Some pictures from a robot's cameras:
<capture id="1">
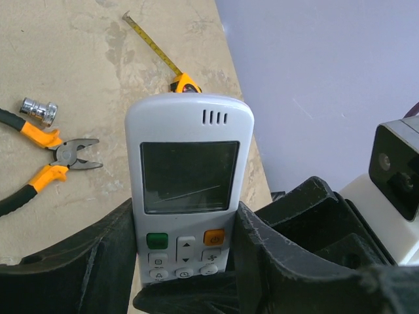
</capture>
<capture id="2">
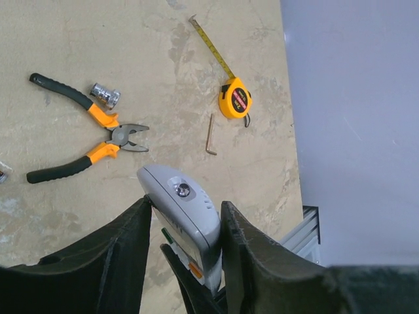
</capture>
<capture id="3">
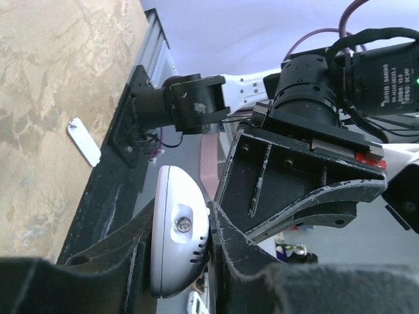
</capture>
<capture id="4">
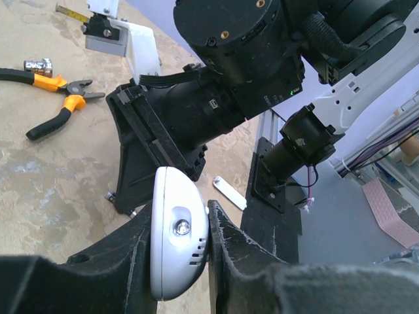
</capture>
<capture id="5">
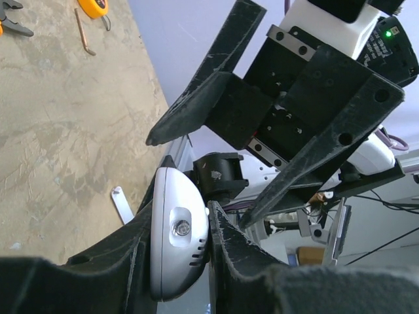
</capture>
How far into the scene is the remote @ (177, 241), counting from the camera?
9.0 cm.
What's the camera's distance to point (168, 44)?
67.7 cm.
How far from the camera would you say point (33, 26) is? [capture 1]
27.3 cm.
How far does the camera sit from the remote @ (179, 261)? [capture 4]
8.8 cm.
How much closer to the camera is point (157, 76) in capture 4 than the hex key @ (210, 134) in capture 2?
20.4 cm.
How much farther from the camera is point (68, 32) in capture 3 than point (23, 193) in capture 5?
9.9 cm.
